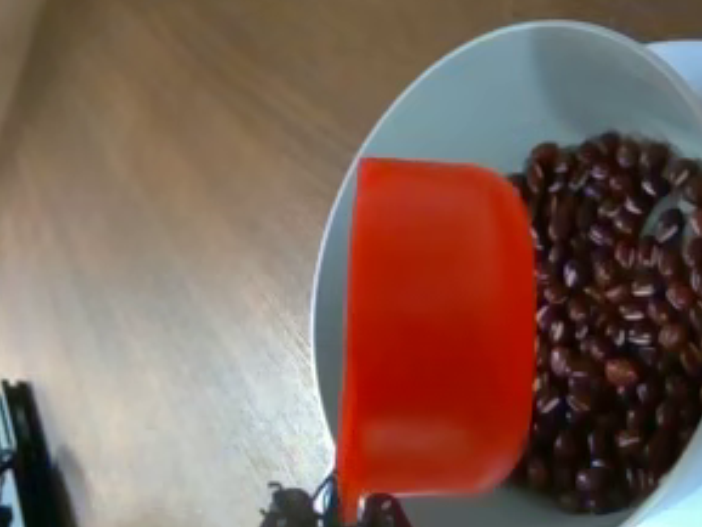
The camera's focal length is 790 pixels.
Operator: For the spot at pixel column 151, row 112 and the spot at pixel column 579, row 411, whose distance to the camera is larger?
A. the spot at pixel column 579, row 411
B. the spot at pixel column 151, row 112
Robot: B.
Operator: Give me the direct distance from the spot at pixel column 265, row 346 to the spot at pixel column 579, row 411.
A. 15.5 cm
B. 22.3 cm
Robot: B.
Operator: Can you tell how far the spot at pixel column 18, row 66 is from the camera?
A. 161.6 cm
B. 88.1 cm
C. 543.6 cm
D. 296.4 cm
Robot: B.
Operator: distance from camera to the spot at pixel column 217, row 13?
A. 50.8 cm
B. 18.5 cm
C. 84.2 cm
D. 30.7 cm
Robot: A.
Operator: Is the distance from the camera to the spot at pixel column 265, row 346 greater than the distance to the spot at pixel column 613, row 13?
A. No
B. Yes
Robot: B.
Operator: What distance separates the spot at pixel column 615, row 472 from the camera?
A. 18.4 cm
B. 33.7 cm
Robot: A.
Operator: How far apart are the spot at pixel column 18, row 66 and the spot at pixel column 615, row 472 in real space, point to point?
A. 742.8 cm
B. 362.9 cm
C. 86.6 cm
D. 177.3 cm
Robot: C.
